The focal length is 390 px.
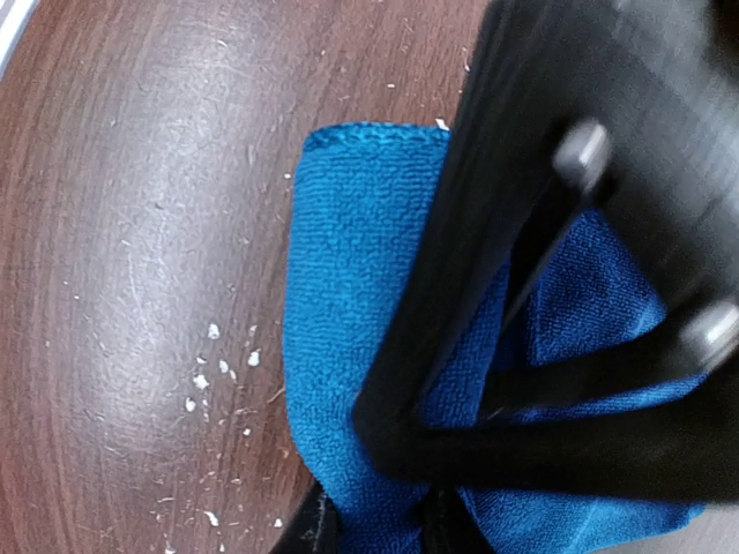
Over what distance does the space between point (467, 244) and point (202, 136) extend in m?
0.08

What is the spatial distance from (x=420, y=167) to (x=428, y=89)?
0.189 feet

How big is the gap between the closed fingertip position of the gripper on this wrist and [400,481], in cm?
2.4

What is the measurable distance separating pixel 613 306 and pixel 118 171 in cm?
15.3

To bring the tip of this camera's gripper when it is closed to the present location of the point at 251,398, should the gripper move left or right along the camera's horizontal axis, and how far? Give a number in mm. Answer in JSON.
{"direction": "left", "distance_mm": 36}

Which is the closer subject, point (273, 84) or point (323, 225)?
point (323, 225)

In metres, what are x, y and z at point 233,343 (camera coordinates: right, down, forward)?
(-0.038, 0.019, 0.101)

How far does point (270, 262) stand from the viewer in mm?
102

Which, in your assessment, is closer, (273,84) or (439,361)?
(439,361)

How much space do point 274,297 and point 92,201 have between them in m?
0.06

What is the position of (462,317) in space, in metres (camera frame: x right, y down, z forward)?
(0.013, 0.006, 0.056)

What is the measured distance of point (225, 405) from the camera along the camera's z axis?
0.330 feet

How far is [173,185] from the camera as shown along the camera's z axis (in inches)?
3.79

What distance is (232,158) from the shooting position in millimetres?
99

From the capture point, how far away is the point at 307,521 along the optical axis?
0.216 ft

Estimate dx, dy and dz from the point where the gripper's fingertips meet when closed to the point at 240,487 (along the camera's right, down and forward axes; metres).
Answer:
(-0.042, 0.010, 0.010)

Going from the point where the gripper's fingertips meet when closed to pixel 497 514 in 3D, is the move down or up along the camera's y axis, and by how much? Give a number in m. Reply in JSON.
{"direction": "down", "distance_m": 0.020}

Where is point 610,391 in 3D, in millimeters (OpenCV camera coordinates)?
(49, 24, 69)

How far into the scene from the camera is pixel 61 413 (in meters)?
0.09

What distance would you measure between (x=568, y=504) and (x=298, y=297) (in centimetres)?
11.9

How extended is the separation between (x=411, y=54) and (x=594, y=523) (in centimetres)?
18.2

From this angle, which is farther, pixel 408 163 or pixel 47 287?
pixel 47 287

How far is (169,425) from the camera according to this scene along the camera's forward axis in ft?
0.32

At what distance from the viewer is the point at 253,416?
0.10 metres

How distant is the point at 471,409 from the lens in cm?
7.4
